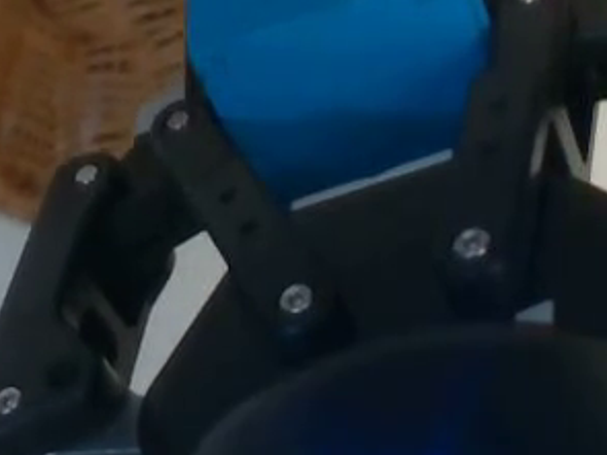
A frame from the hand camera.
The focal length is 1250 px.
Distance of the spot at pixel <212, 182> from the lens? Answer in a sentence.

The camera sees the spot at pixel <212, 182> at a depth of 16.5 centimetres.

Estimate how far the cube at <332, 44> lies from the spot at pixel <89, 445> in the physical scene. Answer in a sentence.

distance from the spot at pixel <89, 445> to the cube at <332, 44> is roughly 6.4 centimetres

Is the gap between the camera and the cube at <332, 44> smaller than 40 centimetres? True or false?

true

